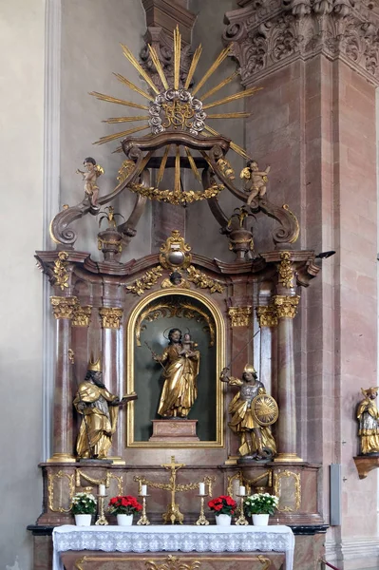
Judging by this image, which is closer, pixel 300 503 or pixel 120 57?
pixel 300 503

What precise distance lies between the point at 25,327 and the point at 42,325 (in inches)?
9.5

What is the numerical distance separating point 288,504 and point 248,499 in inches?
22.1

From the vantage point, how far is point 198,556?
11266 mm

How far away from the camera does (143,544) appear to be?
36.9ft

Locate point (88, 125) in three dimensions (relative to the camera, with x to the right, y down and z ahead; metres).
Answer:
(-1.58, -2.50, 14.55)

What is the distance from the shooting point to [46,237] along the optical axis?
1316cm

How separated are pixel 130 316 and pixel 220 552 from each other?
3624 mm

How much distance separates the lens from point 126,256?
49.2 ft

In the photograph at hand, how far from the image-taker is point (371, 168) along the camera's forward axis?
14.7 meters

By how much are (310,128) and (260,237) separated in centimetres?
185

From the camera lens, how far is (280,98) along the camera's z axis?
48.6 feet

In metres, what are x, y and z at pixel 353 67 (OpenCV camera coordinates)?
(2.59, -3.42, 14.61)

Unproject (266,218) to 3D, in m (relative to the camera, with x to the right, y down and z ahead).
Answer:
(1.22, -1.06, 14.68)

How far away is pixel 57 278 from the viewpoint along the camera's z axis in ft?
40.9

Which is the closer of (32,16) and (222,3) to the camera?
(32,16)

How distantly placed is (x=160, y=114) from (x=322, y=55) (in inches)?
111

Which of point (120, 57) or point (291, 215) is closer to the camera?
point (291, 215)

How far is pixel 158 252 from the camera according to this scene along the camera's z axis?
14.5 meters

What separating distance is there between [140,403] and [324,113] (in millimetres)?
5214

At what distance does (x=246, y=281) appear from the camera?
13.3 metres
